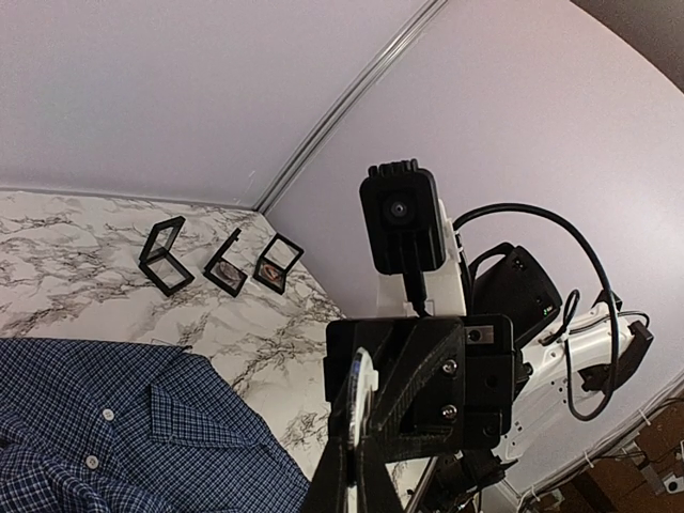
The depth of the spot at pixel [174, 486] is 11 in.
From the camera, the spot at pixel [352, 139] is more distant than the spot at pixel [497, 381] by 27 in.
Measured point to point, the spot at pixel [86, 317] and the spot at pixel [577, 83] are 38 in apart.
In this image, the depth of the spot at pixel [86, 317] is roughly 14 in.
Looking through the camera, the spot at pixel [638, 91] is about 22 in away.
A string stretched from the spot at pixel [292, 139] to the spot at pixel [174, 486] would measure 30 in.
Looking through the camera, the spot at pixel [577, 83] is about 24 in away.
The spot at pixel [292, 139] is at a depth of 33 in.
